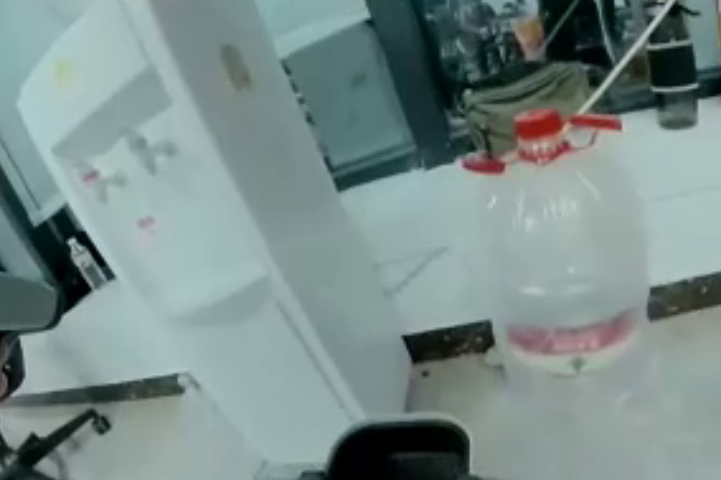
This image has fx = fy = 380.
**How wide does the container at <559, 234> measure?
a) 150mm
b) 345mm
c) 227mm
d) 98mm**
c) 227mm

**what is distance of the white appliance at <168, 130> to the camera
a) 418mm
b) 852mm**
a) 418mm

